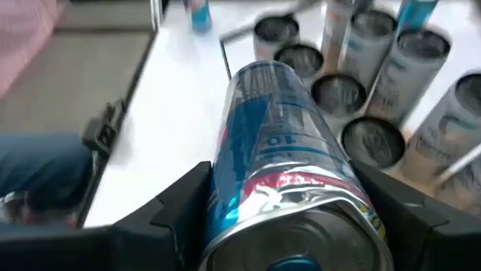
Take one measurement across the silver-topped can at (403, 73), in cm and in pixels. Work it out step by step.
Actual size ≈ 5.4 cm
Opposite edges: (384, 64), (427, 86)
Apparent size = √((427 - 384)² + (86 - 64)²) = 48 px
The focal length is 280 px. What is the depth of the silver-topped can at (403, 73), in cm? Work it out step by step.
Depth = focal length · actual size / apparent size = 280 · 5.4 / 48 = 31.5 cm
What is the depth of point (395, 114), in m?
0.352
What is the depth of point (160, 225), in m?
0.061
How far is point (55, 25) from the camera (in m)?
1.999
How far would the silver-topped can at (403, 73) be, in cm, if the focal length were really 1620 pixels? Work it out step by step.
Depth = focal length · actual size / apparent size = 1620 · 5.4 / 48 = 182.2 cm
